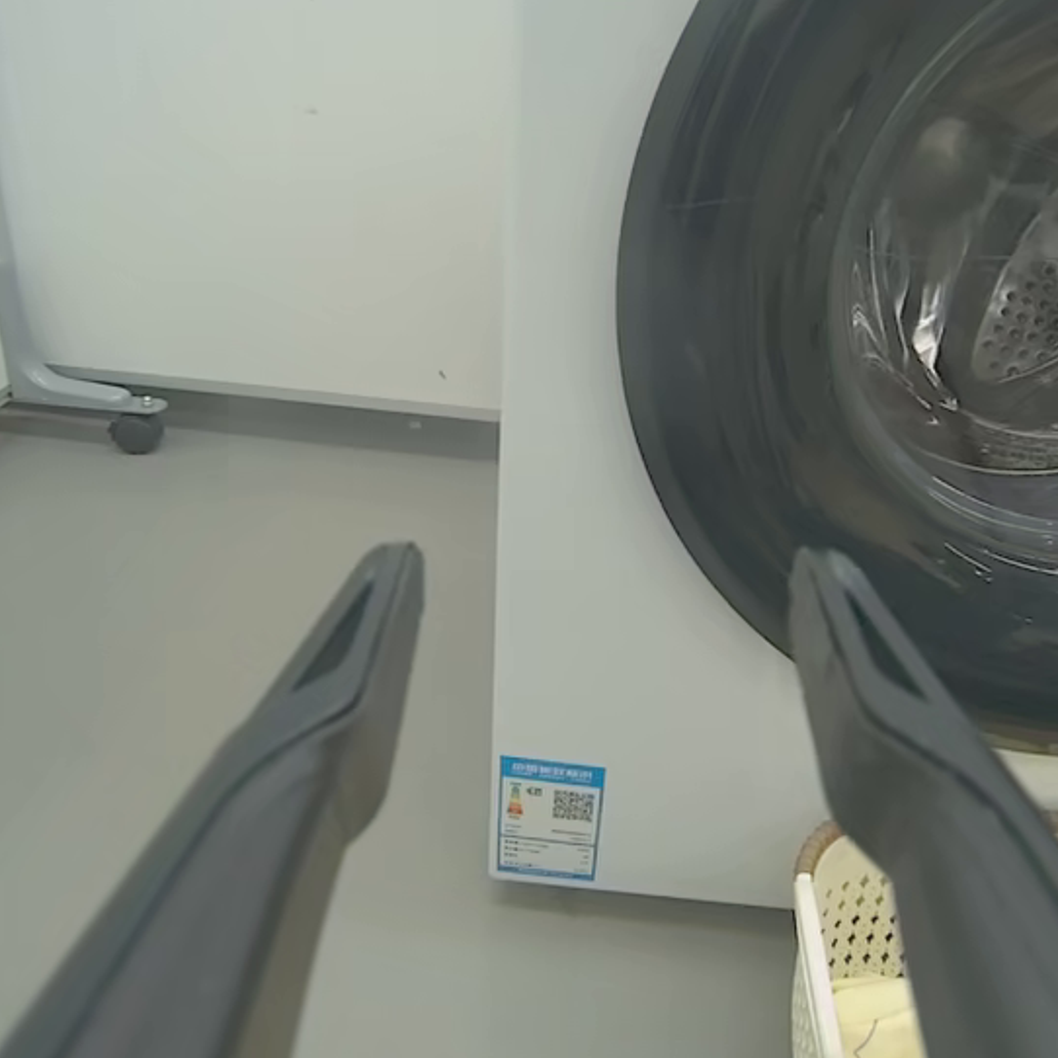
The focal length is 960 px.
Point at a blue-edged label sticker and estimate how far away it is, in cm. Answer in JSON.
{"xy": [547, 787], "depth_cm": 57.9}
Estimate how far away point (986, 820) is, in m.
0.071
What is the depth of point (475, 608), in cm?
91.2
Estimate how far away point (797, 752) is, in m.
0.552
